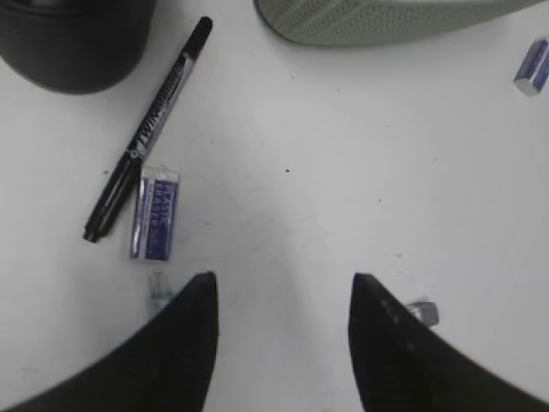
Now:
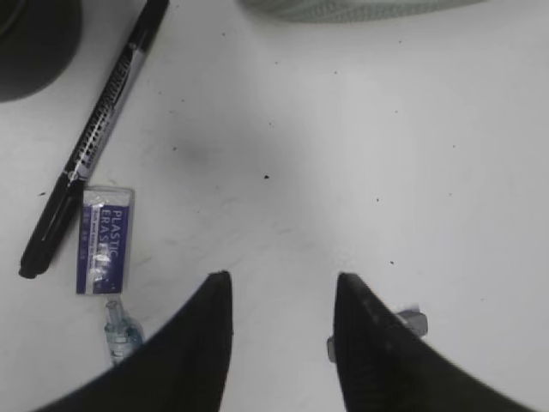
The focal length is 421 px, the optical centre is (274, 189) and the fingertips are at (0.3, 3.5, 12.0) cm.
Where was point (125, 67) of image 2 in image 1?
[179, 70]
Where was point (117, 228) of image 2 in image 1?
[167, 201]
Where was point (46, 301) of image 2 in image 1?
[103, 266]
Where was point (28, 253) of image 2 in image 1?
[93, 217]
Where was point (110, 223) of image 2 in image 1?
[162, 196]
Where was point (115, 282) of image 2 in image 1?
[164, 250]
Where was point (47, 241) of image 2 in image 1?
[109, 208]
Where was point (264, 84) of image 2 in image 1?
[283, 94]
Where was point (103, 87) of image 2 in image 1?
[159, 88]
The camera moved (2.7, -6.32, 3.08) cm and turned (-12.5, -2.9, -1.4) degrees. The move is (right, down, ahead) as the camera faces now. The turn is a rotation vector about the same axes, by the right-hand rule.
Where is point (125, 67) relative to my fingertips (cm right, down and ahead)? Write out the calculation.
Match in image 1: (179, 70)
Lens distortion: small
Without the rotation = (179, 70) rotated by (12.5, 2.9, 1.4) degrees = (198, -38)
Parallax in y = -38 - 67 = -105 px
Pixels from centre = -38 - 189 = -227 px
Depth = (focal length · move down - pixels from centre · move ahead) / parallax = (421 · (-6.32) - (-227) · 3.08) / (-105) = (-2660.72 - (-699.16)) / (-105) = -1961.56 / (-105) = 18.7 cm
Right of the camera = (x - centre x) · depth / focal length = (125 - 274) · 18.7 / 421 = -6.6 cm
Down from the camera = (y - centre y) · depth / focal length = (67 - 189) · 18.7 / 421 = -5.4 cm
From the fingertips = (right, down, depth) - fingertips = (-6.6, -5.4, 18.7) - (0.3, 3.5, 12.0) = (-6.9, -8.9, 6.7) cm
Between the fingers? no
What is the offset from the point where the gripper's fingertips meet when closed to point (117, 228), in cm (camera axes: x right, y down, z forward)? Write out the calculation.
Match in image 1: (167, 201)
Lens distortion: small
Without the rotation = (167, 201) rotated by (12.5, 2.9, 1.4) degrees = (189, 106)
Parallax in y = 106 - 228 = -122 px
Pixels from centre = 106 - 189 = -83 px
Depth = (focal length · move down - pixels from centre · move ahead) / parallax = (421 · (-6.32) - (-83) · 3.08) / (-122) = (-2660.72 - (-255.64)) / (-122) = -2405.08 / (-122) = 19.7 cm
Right of the camera = (x - centre x) · depth / focal length = (117 - 274) · 19.7 / 421 = -7.3 cm
Down from the camera = (y - centre y) · depth / focal length = (228 - 189) · 19.7 / 421 = 1.8 cm
From the fingertips = (right, down, depth) - fingertips = (-7.3, 1.8, 19.7) - (0.3, 3.5, 12.0) = (-7.6, -1.7, 7.7) cm
Between the fingers? no
